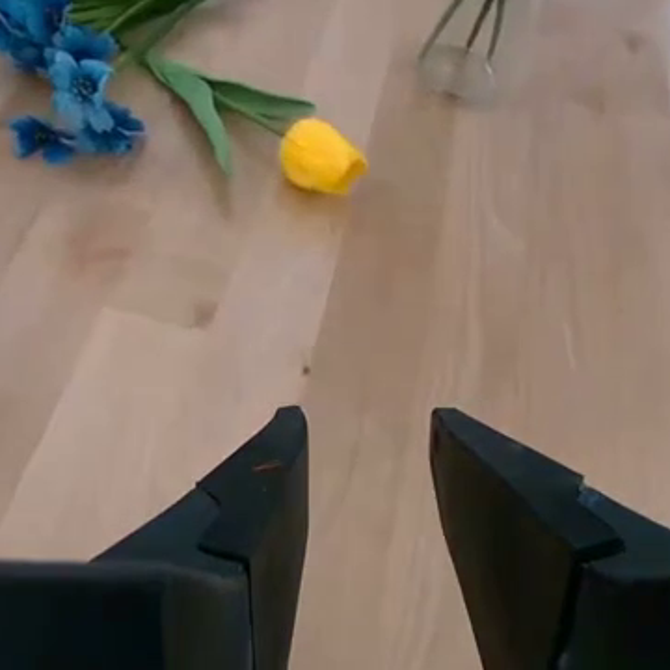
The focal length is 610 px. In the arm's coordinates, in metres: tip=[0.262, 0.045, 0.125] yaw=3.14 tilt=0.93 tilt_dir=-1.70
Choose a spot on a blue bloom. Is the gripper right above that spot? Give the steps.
Blue bloom: at (77, 77)
Going straight down, the gripper lands at: (286, 588)
Gap right in the picture ≈ -0.108 m
Gap up in the picture ≈ 0.208 m
Picture right, in the arm's axes = (cos(yaw), sin(yaw)) = (cos(3.14), sin(3.14)) = (-1.000, 0.002)
Picture up, in the arm's axes = (-sin(yaw), cos(yaw)) = (-0.002, -1.000)
Move = gap right · picture right + gap up · picture up = -0.108 · (-1.000, 0.002) + 0.208 · (-0.002, -1.000) = (0.108, -0.208) m
New position = tip + move = (0.262, 0.045) + (0.108, -0.208) = (0.370, -0.163) m
Distance to move = √(0.108² + (-0.208)²) = 0.234 m
Lined up (within 0.02 m)? 0.234 ≥ 0.02, so no
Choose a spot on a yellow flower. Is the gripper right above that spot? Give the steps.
Yellow flower: at (324, 164)
Going straight down, the gripper lands at: (286, 588)
Gap right in the picture ≈ 0.010 m
Gap up in the picture ≈ 0.185 m
Picture right, in the arm's axes = (cos(yaw), sin(yaw)) = (cos(3.14), sin(3.14)) = (-1.000, 0.002)
Picture up, in the arm's axes = (-sin(yaw), cos(yaw)) = (-0.002, -1.000)
Move = gap right · picture right + gap up · picture up = 0.010 · (-1.000, 0.002) + 0.185 · (-0.002, -1.000) = (-0.010, -0.185) m
New position = tip + move = (0.262, 0.045) + (-0.010, -0.185) = (0.252, -0.140) m
Distance to move = √((-0.010)² + (-0.185)²) = 0.185 m
Lined up (within 0.02 m)? 0.185 ≥ 0.02, so no
